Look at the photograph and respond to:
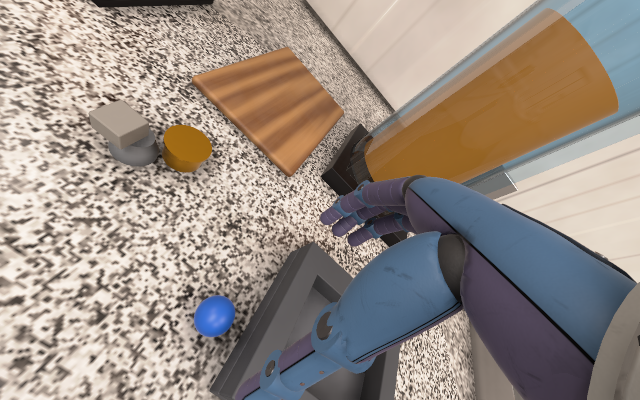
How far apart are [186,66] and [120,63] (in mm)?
101

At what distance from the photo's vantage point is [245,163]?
16.77 inches

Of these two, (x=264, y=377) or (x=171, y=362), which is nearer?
(x=264, y=377)

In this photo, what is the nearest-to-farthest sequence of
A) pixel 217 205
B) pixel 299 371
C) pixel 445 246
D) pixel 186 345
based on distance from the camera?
pixel 445 246, pixel 299 371, pixel 186 345, pixel 217 205

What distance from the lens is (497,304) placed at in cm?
6.0

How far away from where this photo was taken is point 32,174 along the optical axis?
247 mm

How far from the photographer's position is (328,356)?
0.09 m

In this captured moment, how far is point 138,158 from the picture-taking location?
30.3 cm

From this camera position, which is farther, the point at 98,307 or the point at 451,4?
the point at 451,4

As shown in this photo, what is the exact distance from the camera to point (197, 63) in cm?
45.2

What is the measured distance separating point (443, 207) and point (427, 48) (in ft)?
3.22

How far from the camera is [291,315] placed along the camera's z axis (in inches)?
11.48

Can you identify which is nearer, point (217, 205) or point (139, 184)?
point (139, 184)

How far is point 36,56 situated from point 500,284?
0.49 metres

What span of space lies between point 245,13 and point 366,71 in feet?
1.65

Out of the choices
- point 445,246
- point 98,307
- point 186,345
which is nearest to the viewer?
point 445,246

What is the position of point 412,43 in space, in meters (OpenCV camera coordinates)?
(0.327, -0.552, 0.857)

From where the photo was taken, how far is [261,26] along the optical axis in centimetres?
65.4

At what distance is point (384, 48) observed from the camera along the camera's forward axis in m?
0.90

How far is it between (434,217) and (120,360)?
309mm

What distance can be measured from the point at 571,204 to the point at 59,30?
154.0 cm

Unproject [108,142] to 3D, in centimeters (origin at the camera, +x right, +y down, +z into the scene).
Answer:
(-26.4, -7.2, 30.3)

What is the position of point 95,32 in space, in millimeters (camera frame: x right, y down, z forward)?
(-326, -243, 352)
